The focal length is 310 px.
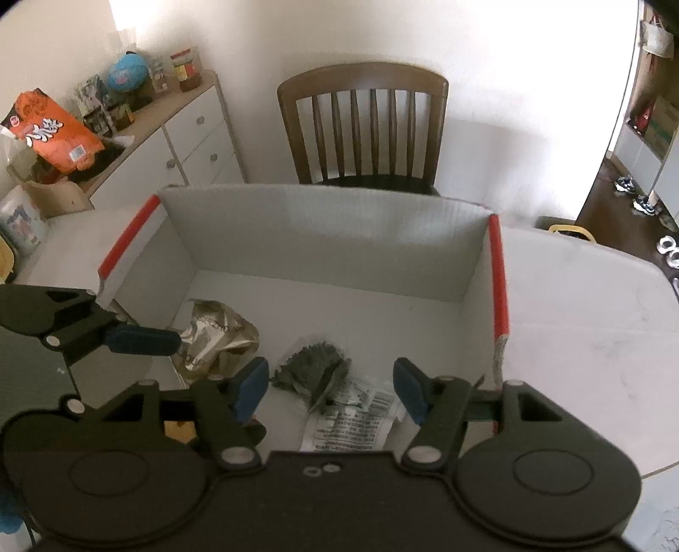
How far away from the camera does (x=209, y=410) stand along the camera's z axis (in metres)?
0.073

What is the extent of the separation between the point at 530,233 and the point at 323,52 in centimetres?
76.2

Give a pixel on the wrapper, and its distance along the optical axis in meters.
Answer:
[214, 336], 0.231 meters

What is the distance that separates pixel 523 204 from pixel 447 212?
1.033m

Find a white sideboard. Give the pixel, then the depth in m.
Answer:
[186,140], 0.732 m

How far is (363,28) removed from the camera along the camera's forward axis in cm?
62.5

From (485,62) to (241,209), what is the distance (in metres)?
0.841

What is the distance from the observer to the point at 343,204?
0.215 meters

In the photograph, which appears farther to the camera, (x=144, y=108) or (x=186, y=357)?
(x=144, y=108)

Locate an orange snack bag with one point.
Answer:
(51, 132)

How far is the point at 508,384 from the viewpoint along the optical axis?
0.269 feet

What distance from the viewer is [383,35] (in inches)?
24.96

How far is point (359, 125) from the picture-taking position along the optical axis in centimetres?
82.7

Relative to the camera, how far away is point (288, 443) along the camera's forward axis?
215 mm

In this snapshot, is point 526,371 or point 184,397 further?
point 526,371

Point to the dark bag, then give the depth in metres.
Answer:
(316,370), 0.221 metres

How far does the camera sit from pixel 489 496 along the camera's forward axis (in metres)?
0.041

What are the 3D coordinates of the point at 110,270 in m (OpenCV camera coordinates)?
(-0.173, -0.016, 0.203)

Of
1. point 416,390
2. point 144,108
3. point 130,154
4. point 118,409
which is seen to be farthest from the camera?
point 144,108

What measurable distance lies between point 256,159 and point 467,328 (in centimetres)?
103.8

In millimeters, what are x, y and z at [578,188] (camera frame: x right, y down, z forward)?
(892, -368, 842)
